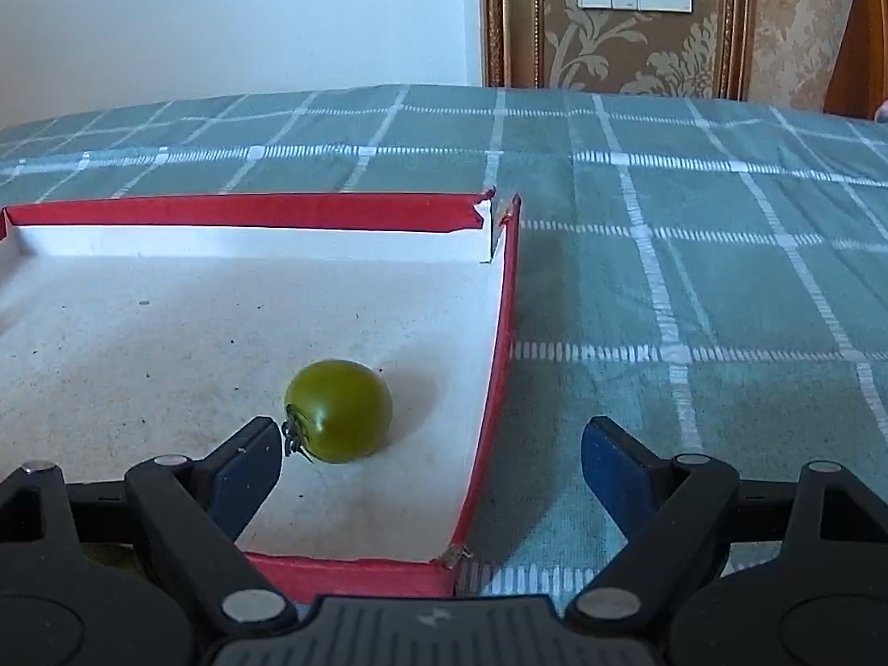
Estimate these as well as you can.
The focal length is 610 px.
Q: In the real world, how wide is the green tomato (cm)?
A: 3.5cm
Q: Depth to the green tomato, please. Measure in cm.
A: 18.5cm
